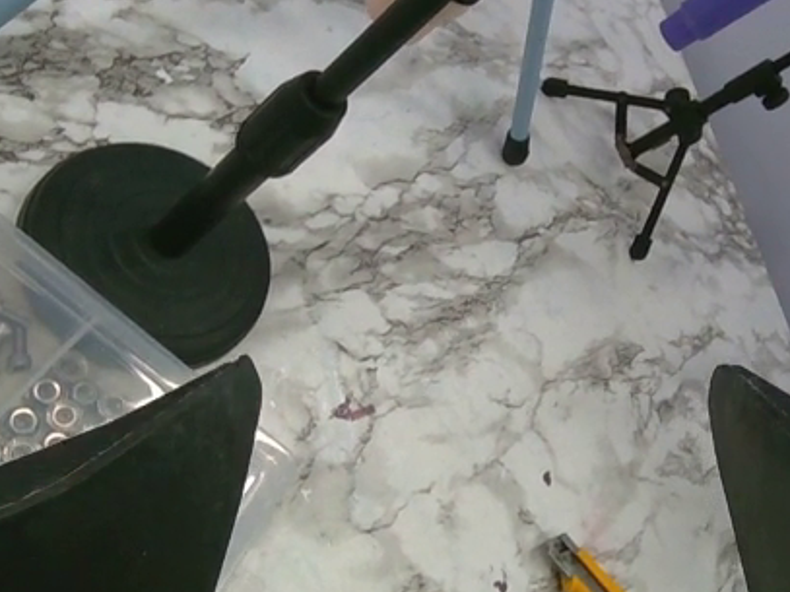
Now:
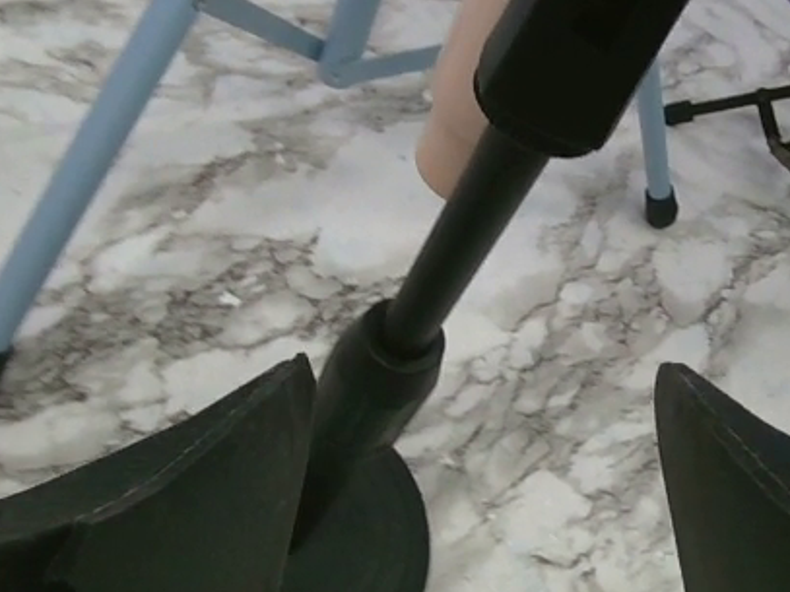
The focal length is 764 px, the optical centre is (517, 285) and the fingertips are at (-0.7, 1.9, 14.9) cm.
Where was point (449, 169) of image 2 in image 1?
[383, 2]
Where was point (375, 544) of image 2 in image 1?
[228, 279]
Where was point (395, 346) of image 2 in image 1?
[318, 98]
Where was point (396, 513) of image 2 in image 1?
[249, 267]
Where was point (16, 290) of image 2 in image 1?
out of view
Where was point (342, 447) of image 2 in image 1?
[250, 164]
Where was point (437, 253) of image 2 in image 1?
[361, 49]
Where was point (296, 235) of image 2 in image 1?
[229, 51]
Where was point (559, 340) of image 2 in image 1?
[405, 210]
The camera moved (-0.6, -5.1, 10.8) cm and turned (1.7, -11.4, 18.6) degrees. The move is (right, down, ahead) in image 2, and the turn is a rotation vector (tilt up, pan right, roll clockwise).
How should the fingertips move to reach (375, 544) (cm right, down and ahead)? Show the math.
Same point in image 1: (228, 279)
Lens distortion: small
With the camera's turn undone = (228, 279) rotated by (-1.7, 11.4, -18.6) degrees = (405, 365)
Shift in y = 365 − 544 = -179 px
Pixels from centre = 365 − 285 = 80 px
Depth = (focal length × move down − pixels from centre × move ahead) ÷ shift = (764 × (-5.1) − 80 × 10.8) ÷ (-179) = (-3896.4 − 864) ÷ (-179) = -4760.4 ÷ (-179) = 26.6 cm
Right of the camera = (x − centre x) × depth ÷ focal length = (375 − 517) × 26.6 ÷ 764 = -4.9 cm
Down from the camera = (y − centre y) × depth ÷ focal length = (544 − 285) × 26.6 ÷ 764 = 9.0 cm
From the fingertips = (right, down, depth) − fingertips = (-4.9, 9.0, 26.6) − (-0.7, 1.9, 14.9) = (-4.2, 7.1, 11.7) cm
Would closing now pinch that exact spot? no
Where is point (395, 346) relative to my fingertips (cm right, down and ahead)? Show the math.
Same point in image 1: (318, 98)
Lens distortion: small
With the camera's turn undone = (318, 98) rotated by (-1.7, 11.4, -18.6) degrees = (429, 174)
Shift in y = 174 − 346 = -172 px
Pixels from centre = 174 − 285 = -111 px
Depth = (focal length × move down − pixels from centre × move ahead) ÷ shift = (764 × (-5.1) − (-111) × 10.8) ÷ (-172) = (-3896.4 − (-1198.8)) ÷ (-172) = -2697.6 ÷ (-172) = 15.7 cm
Right of the camera = (x − centre x) × depth ÷ focal length = (395 − 517) × 15.7 ÷ 764 = -2.5 cm
Down from the camera = (y − centre y) × depth ÷ focal length = (346 − 285) × 15.7 ÷ 764 = 1.3 cm
From the fingertips = (right, down, depth) − fingertips = (-2.5, 1.3, 15.7) − (-0.7, 1.9, 14.9) = (-1.8, -0.6, 0.8) cm
Would closing now pinch that exact spot? maybe
